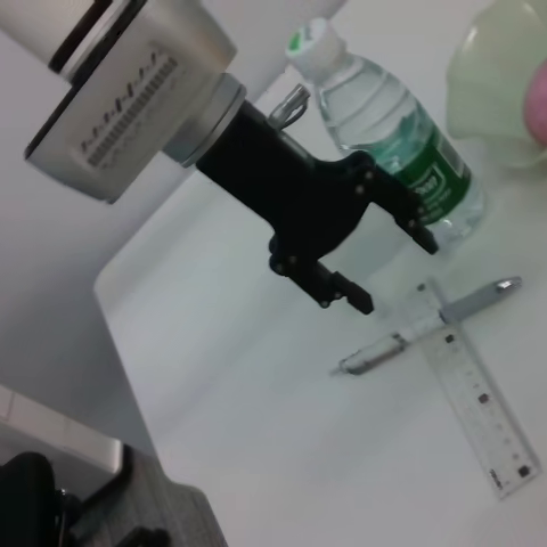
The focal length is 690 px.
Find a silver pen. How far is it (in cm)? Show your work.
Pixel: (455, 312)
Opposite edges: (337, 374), (520, 279)
Size in the image = sqrt((520 - 337)^2 + (374 - 279)^2) = 206 px
Real size: about 14.6 cm
Distance from the camera = focal length * real size / size in the image = 690 * 14.6 / 206 = 48.9 cm
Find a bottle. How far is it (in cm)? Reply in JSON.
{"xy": [372, 114], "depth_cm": 42.7}
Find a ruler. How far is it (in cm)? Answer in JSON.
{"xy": [503, 450], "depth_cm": 37.7}
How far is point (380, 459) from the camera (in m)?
0.424
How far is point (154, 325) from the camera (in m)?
0.693
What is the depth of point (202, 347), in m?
0.617
